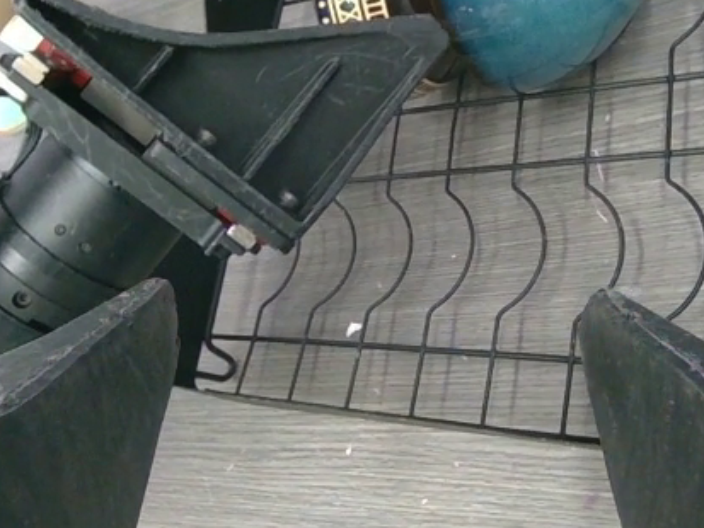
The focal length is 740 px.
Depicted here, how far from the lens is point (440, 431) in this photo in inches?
14.06

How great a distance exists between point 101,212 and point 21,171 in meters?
0.029

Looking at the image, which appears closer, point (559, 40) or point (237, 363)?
point (559, 40)

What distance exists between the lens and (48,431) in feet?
0.320

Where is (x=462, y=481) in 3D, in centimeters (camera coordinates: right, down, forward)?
(5.2, 10.0, 34.5)

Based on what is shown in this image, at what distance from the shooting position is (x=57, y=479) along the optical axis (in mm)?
101

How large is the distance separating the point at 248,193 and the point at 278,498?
0.778ft

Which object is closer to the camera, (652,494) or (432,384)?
(652,494)

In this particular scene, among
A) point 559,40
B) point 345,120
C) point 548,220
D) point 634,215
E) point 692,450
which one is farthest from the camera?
point 548,220

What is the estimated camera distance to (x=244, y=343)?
0.439 meters

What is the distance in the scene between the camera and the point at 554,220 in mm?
349

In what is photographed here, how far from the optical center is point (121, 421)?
123 mm

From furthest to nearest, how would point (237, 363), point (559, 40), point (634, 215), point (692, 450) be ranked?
point (237, 363) → point (634, 215) → point (559, 40) → point (692, 450)

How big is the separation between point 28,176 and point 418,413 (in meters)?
0.212

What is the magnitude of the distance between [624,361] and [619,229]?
204mm

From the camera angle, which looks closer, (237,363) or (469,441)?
(469,441)

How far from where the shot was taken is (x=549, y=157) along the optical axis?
35.9cm

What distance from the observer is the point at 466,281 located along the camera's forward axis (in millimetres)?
367

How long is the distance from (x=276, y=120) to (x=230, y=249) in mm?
42

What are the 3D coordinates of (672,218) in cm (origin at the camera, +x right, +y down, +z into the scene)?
(14.2, -2.0, 31.7)

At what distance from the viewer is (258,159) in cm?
21.6

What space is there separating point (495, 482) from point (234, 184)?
7.89 inches

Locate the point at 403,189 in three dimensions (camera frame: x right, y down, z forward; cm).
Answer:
(2.9, -4.1, 40.4)
